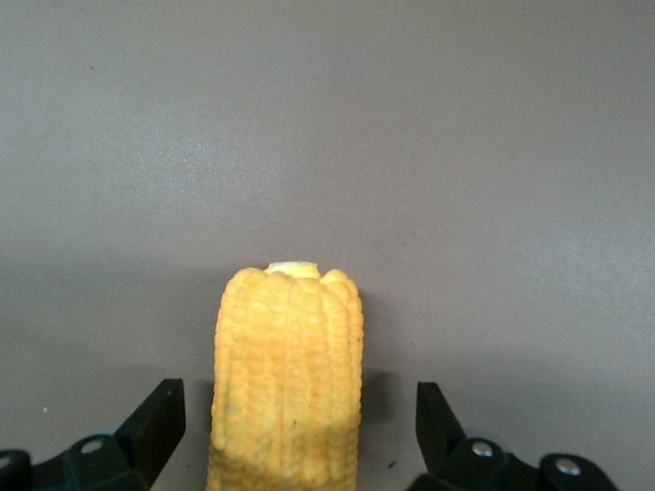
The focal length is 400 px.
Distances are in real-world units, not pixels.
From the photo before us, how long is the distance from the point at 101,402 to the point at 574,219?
214 mm

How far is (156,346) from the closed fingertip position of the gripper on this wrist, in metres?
0.065

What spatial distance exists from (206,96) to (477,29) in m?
0.123

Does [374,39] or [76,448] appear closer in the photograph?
[76,448]

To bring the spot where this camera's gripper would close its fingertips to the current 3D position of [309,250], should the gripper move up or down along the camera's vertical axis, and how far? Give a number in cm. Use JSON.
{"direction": "up", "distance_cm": 5.8}

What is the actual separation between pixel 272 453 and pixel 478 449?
59 millimetres

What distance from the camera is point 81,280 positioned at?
168mm

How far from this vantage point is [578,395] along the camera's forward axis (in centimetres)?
16.3

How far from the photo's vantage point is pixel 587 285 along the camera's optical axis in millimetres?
166

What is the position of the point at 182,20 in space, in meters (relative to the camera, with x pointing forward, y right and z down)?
(0.175, -0.066, -0.101)

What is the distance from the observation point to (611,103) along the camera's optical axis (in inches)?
6.71

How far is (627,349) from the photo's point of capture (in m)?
0.164

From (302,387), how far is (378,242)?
7.2 cm

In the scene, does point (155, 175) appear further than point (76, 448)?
Yes

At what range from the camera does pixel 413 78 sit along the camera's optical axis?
0.172 m

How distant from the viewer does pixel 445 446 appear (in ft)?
0.373

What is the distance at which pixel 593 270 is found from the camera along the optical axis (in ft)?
0.545

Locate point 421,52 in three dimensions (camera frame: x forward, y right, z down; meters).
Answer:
(0.173, 0.040, -0.085)

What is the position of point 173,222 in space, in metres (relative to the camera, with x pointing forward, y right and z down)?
(0.169, -0.067, -0.011)

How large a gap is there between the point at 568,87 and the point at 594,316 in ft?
0.326

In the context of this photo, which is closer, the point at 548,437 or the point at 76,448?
the point at 76,448

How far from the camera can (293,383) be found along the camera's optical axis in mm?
118

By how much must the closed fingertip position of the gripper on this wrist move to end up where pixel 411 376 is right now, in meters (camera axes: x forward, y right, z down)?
(0.000, 0.045, -0.006)

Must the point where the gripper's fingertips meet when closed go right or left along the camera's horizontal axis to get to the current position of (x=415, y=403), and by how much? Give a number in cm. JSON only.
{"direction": "right", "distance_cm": 4.6}

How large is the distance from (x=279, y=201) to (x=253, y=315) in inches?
2.45
